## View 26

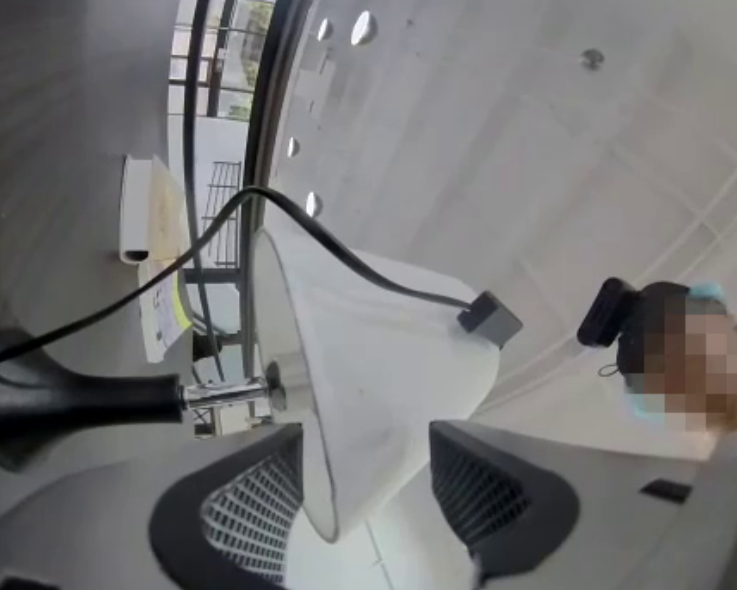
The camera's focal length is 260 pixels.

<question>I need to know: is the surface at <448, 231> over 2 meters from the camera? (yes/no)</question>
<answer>Yes.</answer>
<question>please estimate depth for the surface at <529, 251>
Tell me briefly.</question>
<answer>I'd say 2.54 meters.</answer>
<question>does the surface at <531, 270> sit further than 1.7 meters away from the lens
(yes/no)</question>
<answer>Yes.</answer>
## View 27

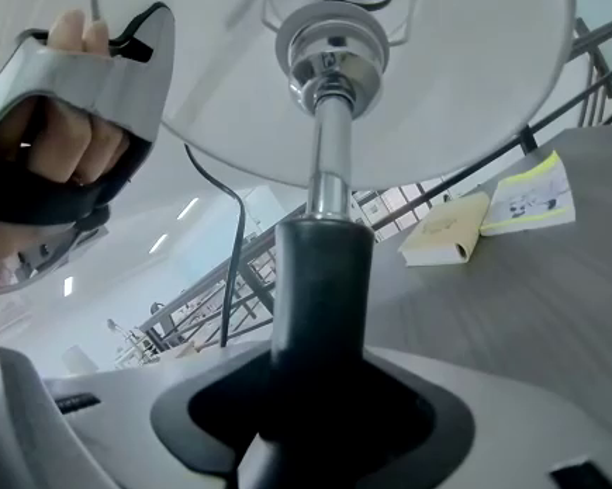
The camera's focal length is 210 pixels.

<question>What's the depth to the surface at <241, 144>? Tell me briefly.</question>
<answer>The surface at <241, 144> sits about 0.15 meters away.</answer>
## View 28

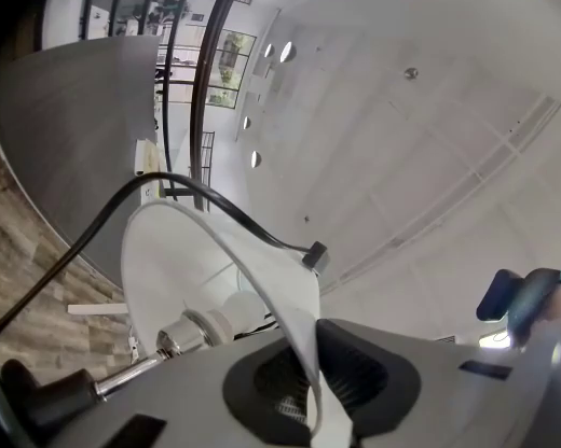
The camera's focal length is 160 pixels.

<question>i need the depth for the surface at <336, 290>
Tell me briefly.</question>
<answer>I'd say 3.39 meters.</answer>
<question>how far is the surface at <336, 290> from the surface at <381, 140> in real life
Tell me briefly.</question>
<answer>Close to 3.23 meters.</answer>
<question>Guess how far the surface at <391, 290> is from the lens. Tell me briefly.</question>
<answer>That's 2.16 meters.</answer>
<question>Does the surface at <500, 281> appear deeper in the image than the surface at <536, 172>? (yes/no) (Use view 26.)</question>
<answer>Yes.</answer>
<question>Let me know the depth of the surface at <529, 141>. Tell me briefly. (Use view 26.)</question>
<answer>Estimated at 2.35 meters.</answer>
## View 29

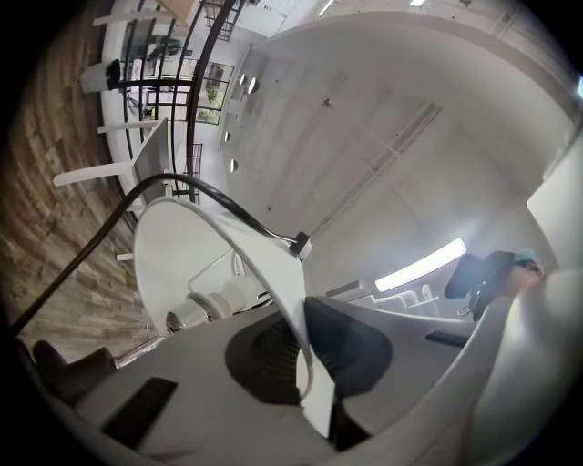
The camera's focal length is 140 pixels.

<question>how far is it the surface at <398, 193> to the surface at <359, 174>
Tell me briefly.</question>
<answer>Estimated: 0.80 meters.</answer>
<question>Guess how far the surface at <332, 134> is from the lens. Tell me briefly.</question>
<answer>2.55 meters or so.</answer>
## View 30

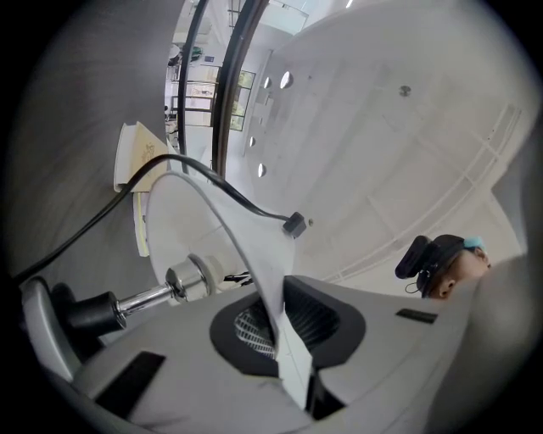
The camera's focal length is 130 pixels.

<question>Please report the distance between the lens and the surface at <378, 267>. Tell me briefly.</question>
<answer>I'd estimate 1.99 meters.</answer>
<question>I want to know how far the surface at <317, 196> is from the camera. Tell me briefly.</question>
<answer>Its depth is about 3.52 meters.</answer>
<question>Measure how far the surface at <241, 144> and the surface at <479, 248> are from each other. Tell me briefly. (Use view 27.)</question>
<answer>0.45 meters or so.</answer>
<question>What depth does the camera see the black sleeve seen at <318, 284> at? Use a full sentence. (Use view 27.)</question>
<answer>The camera is 0.07 meters from the black sleeve seen at <318, 284>.</answer>
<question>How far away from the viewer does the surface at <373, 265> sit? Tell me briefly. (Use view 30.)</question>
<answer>Its depth is about 2.09 meters.</answer>
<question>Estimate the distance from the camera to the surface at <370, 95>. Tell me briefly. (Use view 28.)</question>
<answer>2.40 meters from the camera.</answer>
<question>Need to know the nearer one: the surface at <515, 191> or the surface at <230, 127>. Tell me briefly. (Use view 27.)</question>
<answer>The surface at <230, 127> is in front.</answer>
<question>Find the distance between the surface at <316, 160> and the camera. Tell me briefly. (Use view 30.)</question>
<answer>Roughly 3.45 meters from the viewpoint.</answer>
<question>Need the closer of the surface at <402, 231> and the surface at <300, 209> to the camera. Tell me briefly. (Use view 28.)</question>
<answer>That's the surface at <402, 231>.</answer>
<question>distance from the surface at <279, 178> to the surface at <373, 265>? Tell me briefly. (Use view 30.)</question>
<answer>Best guess: 4.30 meters.</answer>
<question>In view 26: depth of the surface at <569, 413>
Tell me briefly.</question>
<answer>It's 2.10 meters away.</answer>
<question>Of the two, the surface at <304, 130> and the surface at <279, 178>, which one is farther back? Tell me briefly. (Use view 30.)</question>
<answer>I think the surface at <279, 178>.</answer>
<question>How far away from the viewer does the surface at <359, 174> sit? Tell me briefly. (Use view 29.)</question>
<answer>Maybe 2.27 meters.</answer>
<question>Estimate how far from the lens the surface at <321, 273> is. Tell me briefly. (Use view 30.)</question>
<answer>Its depth is about 3.36 meters.</answer>
